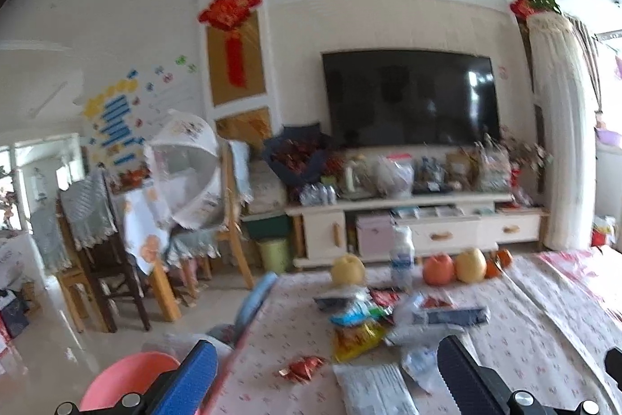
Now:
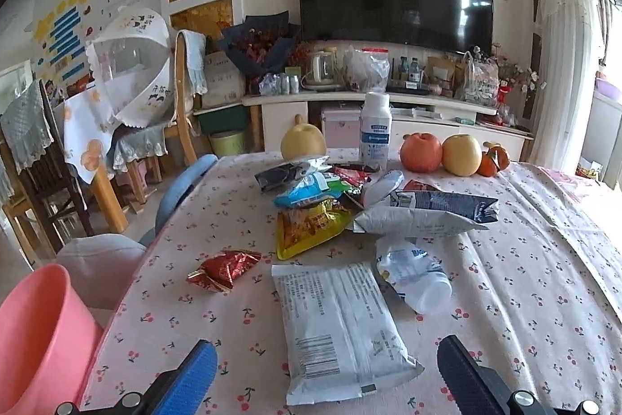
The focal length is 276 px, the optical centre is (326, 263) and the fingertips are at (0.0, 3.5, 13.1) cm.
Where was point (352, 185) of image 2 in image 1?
[386, 308]
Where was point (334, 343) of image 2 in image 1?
[375, 409]
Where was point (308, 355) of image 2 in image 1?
out of view
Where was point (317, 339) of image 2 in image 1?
[365, 408]
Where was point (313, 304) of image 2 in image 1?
[362, 389]
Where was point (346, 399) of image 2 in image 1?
out of view
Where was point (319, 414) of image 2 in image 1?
out of view
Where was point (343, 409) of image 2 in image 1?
out of view
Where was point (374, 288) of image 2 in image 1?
[399, 378]
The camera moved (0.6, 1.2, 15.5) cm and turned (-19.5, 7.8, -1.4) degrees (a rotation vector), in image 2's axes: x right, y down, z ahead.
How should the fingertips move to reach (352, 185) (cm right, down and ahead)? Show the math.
Same point in image 1: (386, 308)
Lens distortion: too large to triangulate
Depth: about 34.0 cm
Right of the camera: about 3.3 cm
Down from the camera: about -9.9 cm
From the fingertips = (right, down, depth) - fingertips = (3.3, -9.9, 34.0) - (0.0, 3.5, 13.1) = (3.3, -13.4, 20.9) cm
Is that point where the fingertips would close? no
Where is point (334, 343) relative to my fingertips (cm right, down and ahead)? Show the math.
Same point in image 1: (375, 409)
Lens distortion: too large to triangulate
Depth: about 18.9 cm
Right of the camera = (x - centre x) * depth / focal length = (334 - 326) * 18.9 / 276 = 0.5 cm
Down from the camera = (y - centre y) * depth / focal length = (343 - 263) * 18.9 / 276 = 5.5 cm
From the fingertips = (right, down, depth) - fingertips = (0.5, 5.5, 18.9) - (0.0, 3.5, 13.1) = (0.5, 2.0, 5.8) cm
Is that point where the fingertips would close? no
